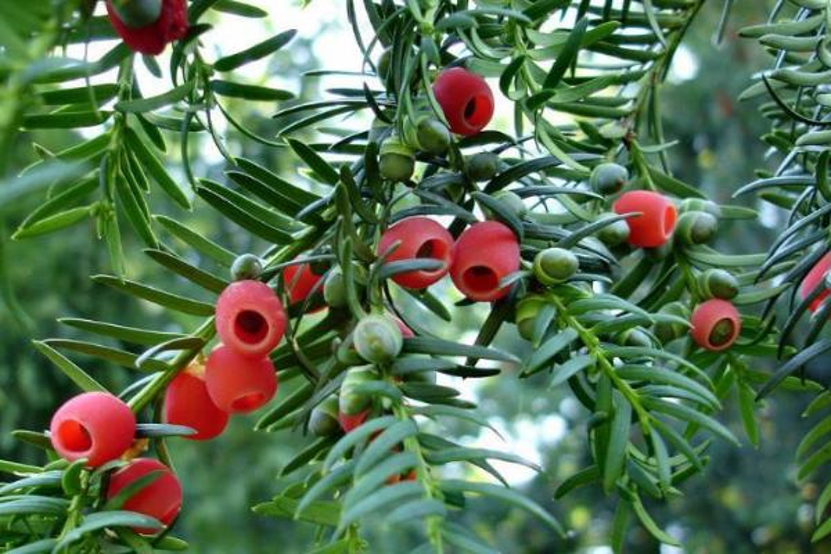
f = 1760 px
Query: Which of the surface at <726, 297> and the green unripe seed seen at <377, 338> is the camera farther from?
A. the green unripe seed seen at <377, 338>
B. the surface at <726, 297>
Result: B.
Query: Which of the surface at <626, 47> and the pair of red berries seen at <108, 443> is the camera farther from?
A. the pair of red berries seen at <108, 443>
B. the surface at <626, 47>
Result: B.
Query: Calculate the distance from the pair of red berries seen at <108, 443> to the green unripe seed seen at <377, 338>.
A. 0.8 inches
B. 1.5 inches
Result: B.
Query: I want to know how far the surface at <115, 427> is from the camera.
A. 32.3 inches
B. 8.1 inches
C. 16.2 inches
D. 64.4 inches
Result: B.
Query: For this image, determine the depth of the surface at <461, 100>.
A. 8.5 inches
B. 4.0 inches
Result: A.
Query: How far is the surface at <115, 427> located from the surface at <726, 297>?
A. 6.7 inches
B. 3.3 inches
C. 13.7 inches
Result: B.
